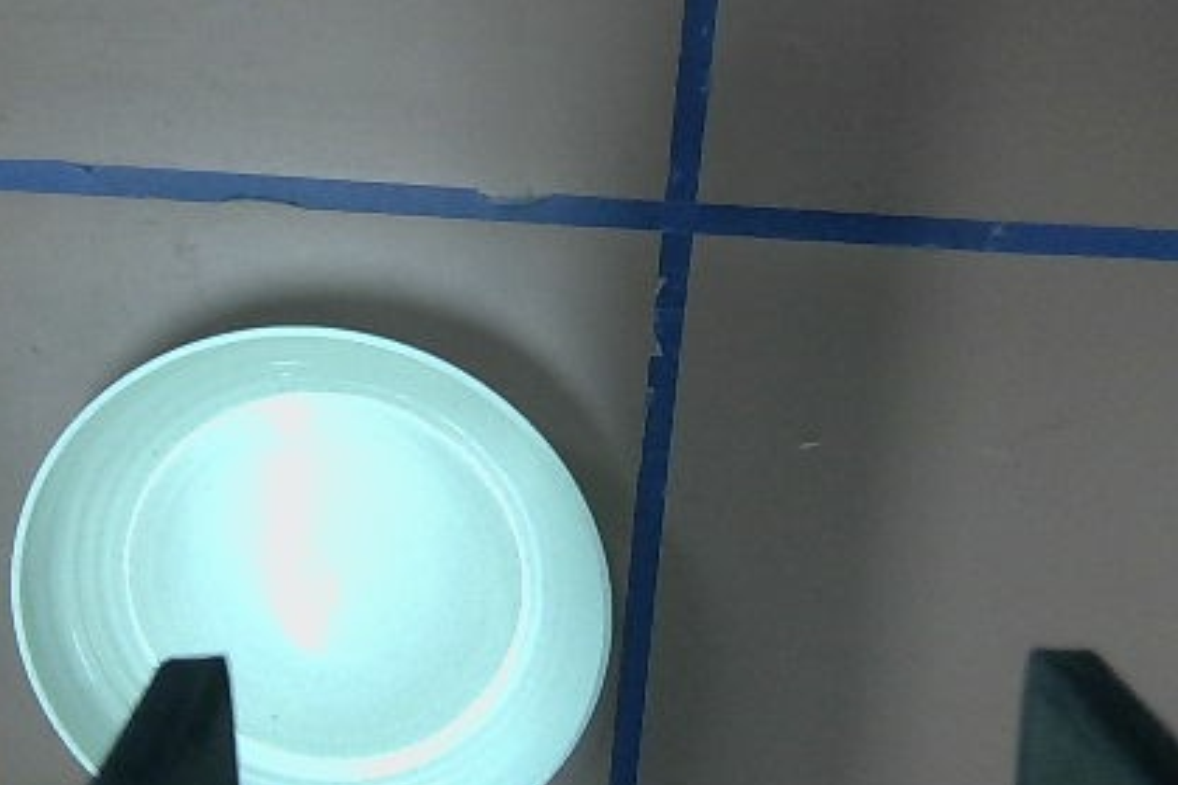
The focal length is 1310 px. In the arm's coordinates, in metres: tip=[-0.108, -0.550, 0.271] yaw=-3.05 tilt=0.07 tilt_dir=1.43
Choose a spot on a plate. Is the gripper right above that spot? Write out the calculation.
Plate: pixel (318, 506)
Where the gripper would land: (597, 271)
Error right in the picture: about -0.094 m
Error up in the picture: about -0.078 m
Picture right, in the arm's axes = (cos(yaw), sin(yaw)) = (cos(-3.05), sin(-3.05)) = (-0.996, -0.091)
Picture up, in the arm's axes = (-sin(yaw), cos(yaw)) = (0.091, -0.996)
Move = error right * picture right + error up * picture up = -0.094 * (-0.996, -0.091) + (-0.078) * (0.091, -0.996) = (0.087, 0.086) m
Goal = tip + move = (-0.108, -0.550) + (0.087, 0.086) = (-0.021, -0.464) m
Length of the move = sqrt(0.087^2 + 0.086^2) = 0.122 m
Lined up (within 0.02 m)? 0.122 >= 0.02, so no
